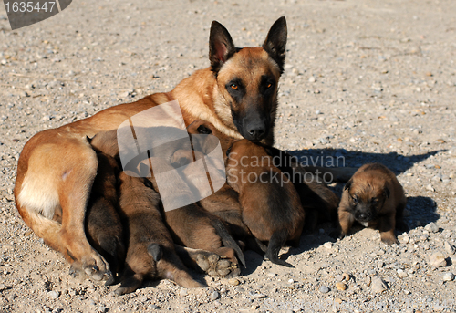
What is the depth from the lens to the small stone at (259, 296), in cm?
333.6
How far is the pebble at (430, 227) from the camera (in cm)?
427.0
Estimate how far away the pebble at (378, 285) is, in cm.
349.2
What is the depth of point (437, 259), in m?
3.771
